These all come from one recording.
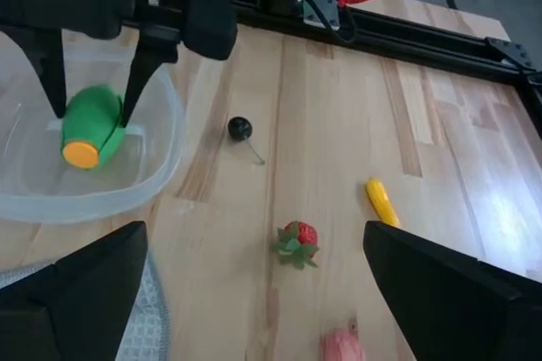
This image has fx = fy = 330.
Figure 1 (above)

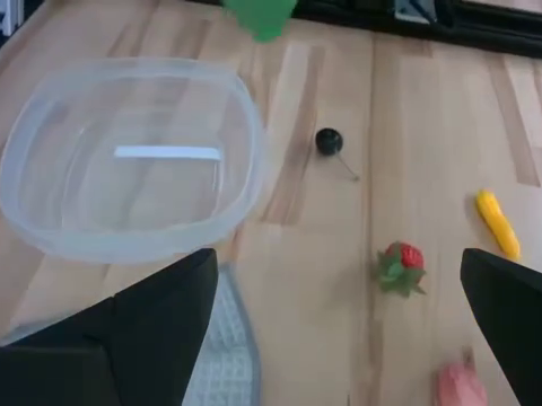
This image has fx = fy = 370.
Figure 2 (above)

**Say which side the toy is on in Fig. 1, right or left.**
left

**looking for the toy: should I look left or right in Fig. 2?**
right

